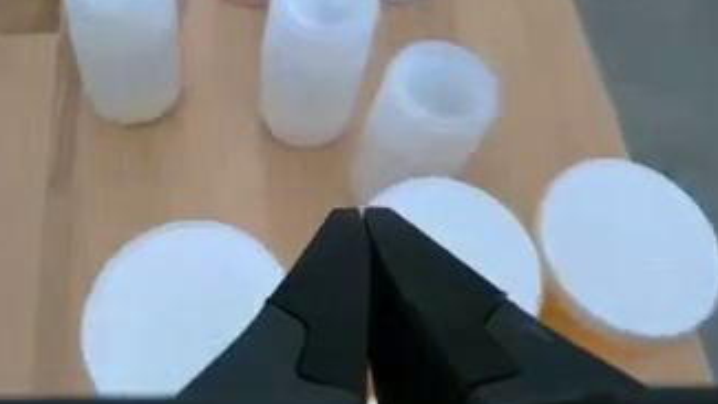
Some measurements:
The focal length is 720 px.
The distance from the camera to the point at <93, 9> is 193 mm.
The point at <93, 9> lies at a distance from the point at <317, 336> of about 158 mm.
The point at <469, 360> is at a depth of 68 mm.
The point at <356, 323> lies at a distance from the point at <469, 360> of about 12 mm.
Measured from the camera, the point at <109, 288> is 153 mm away.
The depth of the point at <317, 336> is 70 mm.
The real-world distance between the point at <420, 5> and the point at <109, 288> is approximately 183 mm.
